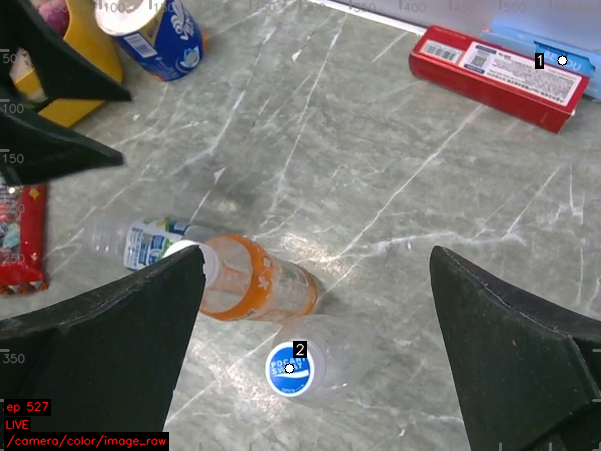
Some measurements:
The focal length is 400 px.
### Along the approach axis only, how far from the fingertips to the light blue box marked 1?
Around 32.6 cm

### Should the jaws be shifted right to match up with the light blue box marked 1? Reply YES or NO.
YES

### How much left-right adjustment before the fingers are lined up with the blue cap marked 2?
1.7 cm left

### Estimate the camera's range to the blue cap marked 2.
Around 22.0 cm

